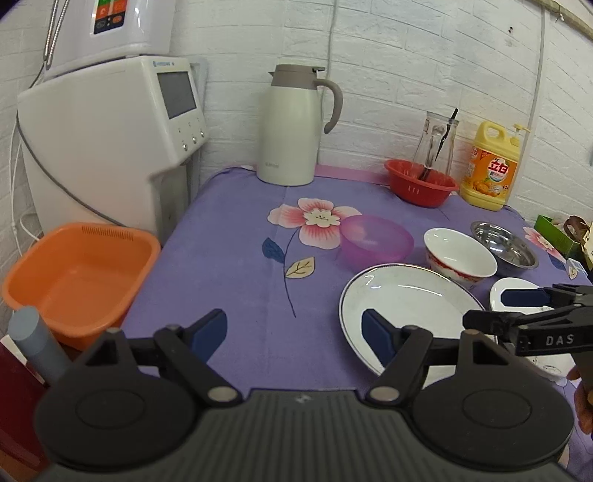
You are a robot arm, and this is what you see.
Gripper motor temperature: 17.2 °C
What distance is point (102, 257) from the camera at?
19.5 in

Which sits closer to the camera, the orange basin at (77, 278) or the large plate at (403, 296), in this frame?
The large plate

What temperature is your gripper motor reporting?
My gripper motor is reporting 17.2 °C.

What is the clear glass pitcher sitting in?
A red plastic basket.

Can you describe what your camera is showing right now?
I see a table with a purple floral cloth holding plates, bowls, a jug and a yellow bottle against a white brick wall, with black gripper parts in the foreground.

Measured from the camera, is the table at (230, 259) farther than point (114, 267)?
No

